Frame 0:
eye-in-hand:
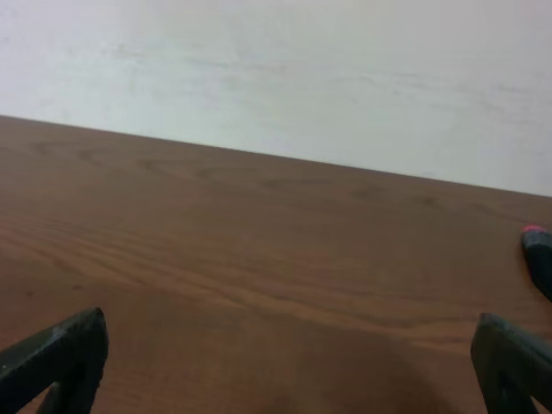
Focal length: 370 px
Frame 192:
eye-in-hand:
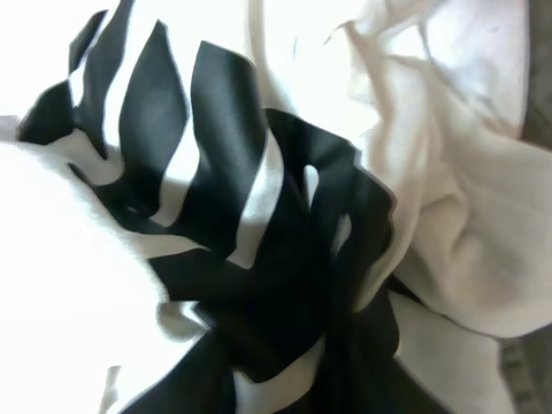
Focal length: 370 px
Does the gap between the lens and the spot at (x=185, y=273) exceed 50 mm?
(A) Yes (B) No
(A) Yes
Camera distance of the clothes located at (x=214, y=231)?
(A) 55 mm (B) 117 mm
(B) 117 mm
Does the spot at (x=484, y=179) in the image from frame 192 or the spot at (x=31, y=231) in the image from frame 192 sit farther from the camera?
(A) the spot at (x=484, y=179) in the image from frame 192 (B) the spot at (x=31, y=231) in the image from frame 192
(B) the spot at (x=31, y=231) in the image from frame 192
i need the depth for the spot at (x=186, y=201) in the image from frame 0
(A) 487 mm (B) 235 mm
(A) 487 mm
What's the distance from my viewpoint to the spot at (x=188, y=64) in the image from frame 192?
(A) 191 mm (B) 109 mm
(B) 109 mm
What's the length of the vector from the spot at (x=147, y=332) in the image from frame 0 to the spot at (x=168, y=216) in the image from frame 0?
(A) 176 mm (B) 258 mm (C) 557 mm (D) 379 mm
(A) 176 mm
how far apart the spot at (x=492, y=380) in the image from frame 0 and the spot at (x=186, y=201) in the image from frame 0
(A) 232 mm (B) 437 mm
(B) 437 mm
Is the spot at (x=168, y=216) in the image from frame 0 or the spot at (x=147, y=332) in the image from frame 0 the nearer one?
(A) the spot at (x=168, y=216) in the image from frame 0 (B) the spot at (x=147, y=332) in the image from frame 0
(B) the spot at (x=147, y=332) in the image from frame 0
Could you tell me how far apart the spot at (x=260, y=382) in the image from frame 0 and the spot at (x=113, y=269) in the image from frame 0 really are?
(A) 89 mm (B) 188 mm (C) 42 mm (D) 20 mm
(B) 188 mm
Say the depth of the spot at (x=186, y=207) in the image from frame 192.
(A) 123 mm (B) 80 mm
(A) 123 mm
